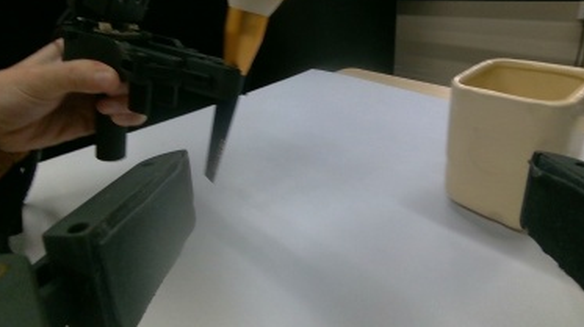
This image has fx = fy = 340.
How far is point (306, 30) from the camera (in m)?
1.097
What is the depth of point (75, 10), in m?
0.243
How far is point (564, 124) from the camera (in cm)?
21.0
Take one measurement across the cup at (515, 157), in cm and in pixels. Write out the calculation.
True size: about 13.3 cm
Opposite edges: (506, 226), (529, 62)
Size in the image = sqrt((529 - 506)^2 + (226 - 62)^2) = 166 px
